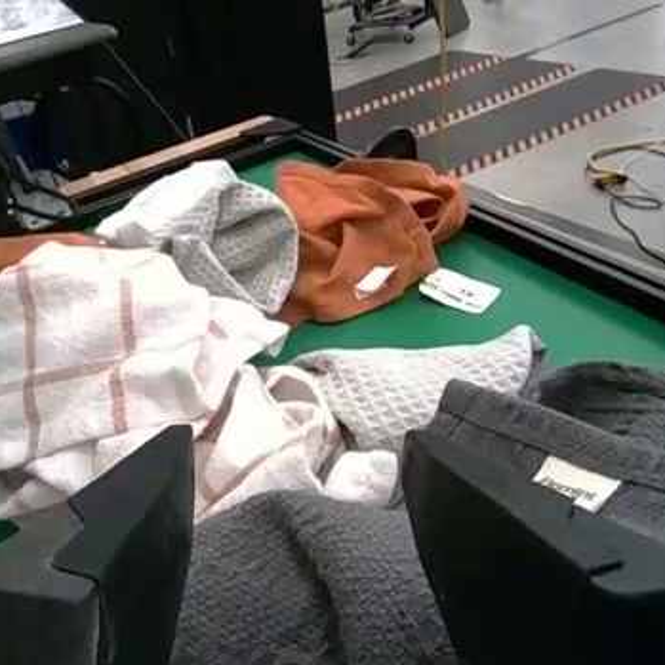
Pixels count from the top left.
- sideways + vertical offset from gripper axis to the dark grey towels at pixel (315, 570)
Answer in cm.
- Right: 0.6cm and down: 4.4cm
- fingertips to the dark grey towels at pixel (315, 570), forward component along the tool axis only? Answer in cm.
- Approx. 2.1cm
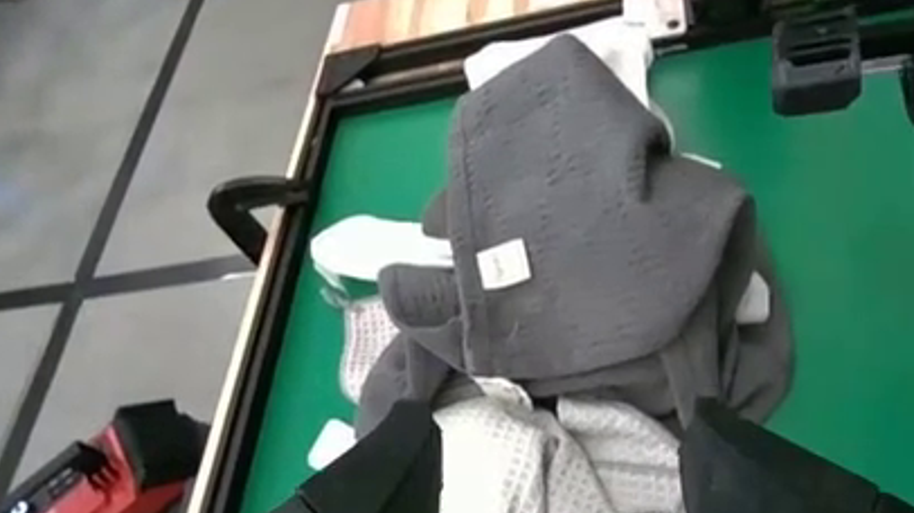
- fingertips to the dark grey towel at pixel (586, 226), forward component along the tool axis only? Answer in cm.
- Approx. 29.2cm
